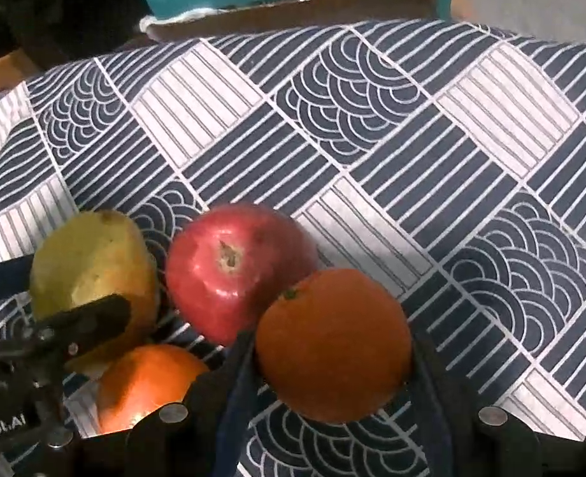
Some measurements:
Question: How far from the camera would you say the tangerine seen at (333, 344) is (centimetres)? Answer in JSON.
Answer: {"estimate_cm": 9.7}

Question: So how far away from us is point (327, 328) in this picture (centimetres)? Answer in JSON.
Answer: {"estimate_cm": 9.8}

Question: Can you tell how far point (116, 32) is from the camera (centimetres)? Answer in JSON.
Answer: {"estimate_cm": 67.6}

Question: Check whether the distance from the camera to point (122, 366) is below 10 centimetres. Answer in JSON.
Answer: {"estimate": false}

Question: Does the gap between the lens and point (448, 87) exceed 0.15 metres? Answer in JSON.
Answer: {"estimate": true}

